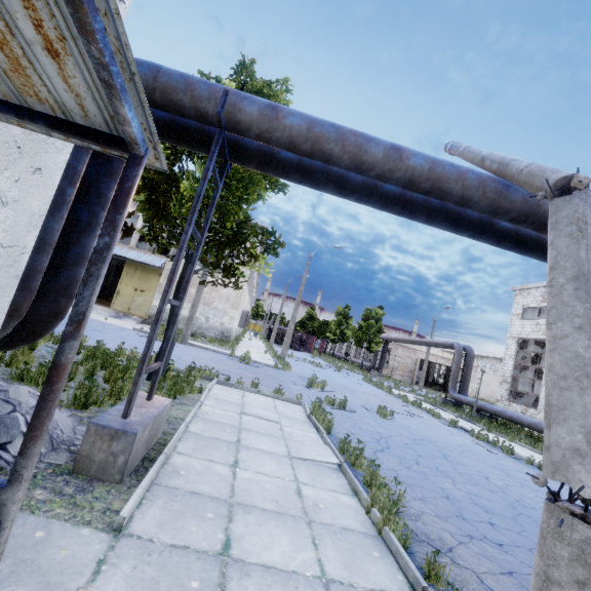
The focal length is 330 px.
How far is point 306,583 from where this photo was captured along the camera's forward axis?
3178 mm

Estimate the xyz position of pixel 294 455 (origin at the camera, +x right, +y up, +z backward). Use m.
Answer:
(-0.02, -3.04, -6.37)

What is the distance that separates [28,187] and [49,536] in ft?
10.3

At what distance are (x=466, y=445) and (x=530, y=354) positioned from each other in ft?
67.5

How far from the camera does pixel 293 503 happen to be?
4592 mm

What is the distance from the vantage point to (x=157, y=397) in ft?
18.0

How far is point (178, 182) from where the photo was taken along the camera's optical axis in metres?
8.84

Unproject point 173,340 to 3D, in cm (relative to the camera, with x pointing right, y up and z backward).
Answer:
(-339, -122, -907)

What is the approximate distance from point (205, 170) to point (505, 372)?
100 feet

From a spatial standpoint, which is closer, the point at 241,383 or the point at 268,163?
the point at 268,163

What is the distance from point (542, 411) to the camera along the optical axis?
23.4 m

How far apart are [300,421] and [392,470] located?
2757 millimetres

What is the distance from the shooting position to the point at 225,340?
25006 millimetres

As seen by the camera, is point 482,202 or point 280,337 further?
point 280,337

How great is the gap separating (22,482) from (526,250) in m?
7.43

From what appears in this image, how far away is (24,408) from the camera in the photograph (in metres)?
4.15

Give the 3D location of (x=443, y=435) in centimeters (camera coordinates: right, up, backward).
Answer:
(588, -555, -1340)

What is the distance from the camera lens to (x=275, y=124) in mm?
4556

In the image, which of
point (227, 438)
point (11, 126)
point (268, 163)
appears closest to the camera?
point (11, 126)

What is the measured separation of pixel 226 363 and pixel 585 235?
1474 cm

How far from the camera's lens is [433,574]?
3.75 meters

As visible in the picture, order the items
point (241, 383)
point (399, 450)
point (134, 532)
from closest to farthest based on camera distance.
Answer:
point (134, 532) → point (399, 450) → point (241, 383)

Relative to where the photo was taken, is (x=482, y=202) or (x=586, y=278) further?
(x=482, y=202)
